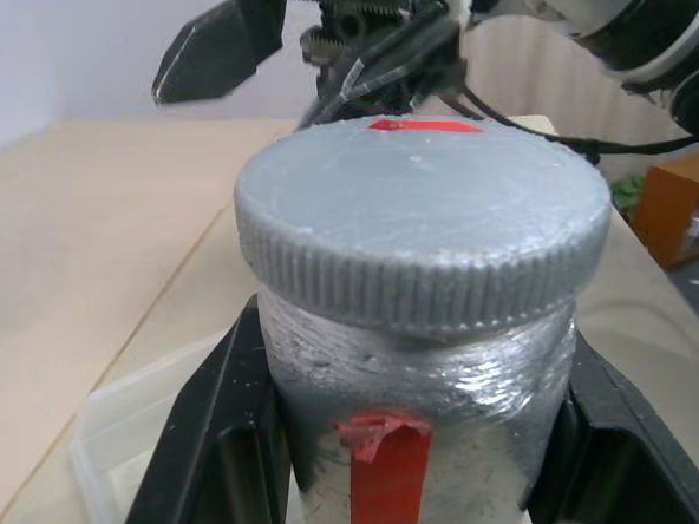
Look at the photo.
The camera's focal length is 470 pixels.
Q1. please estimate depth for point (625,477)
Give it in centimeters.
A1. 6.0

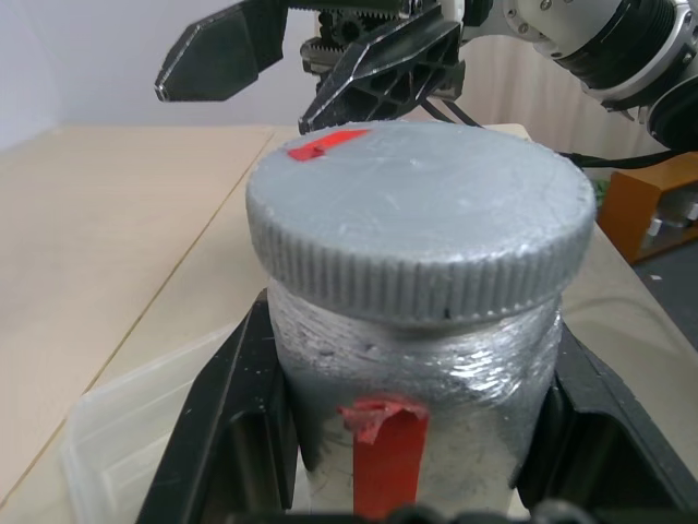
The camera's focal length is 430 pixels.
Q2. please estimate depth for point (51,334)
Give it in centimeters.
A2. 30.7

